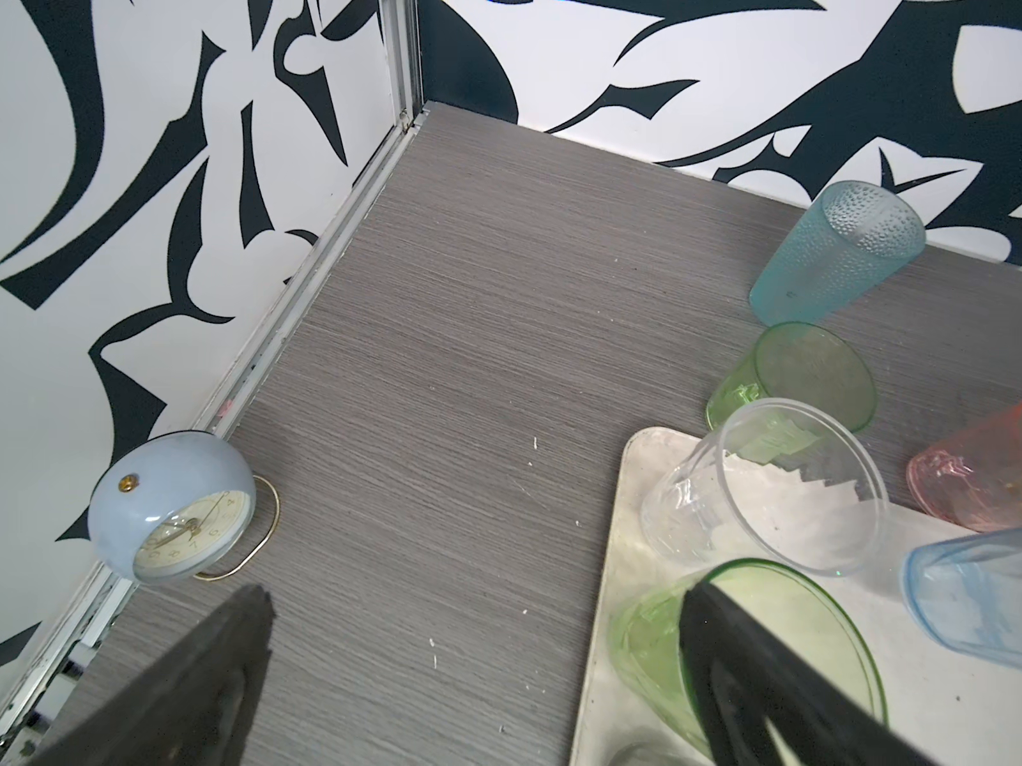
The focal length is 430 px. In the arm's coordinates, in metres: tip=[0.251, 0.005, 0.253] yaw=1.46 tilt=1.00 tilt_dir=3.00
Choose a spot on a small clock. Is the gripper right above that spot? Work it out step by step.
Small clock: at (174, 498)
Spot straight below the gripper: (452, 626)
Gap right in the picture ≈ -0.164 m
Gap up in the picture ≈ 0.059 m
Picture right, in the arm's axes = (cos(yaw), sin(yaw)) = (cos(1.46), sin(1.46)) = (0.111, 0.994)
Picture up, in the arm's axes = (-sin(yaw), cos(yaw)) = (-0.994, 0.111)
Move = gap right × picture right + gap up × picture up = -0.164 × (0.111, 0.994) + 0.059 × (-0.994, 0.111) = (-0.077, -0.156) m
Target = tip + move = (0.251, 0.005) + (-0.077, -0.156) = (0.174, -0.151) m
Distance to move = √((-0.077)² + (-0.156)²) = 0.174 m
Lined up (within 0.02 m)? 0.174 ≥ 0.02, so no
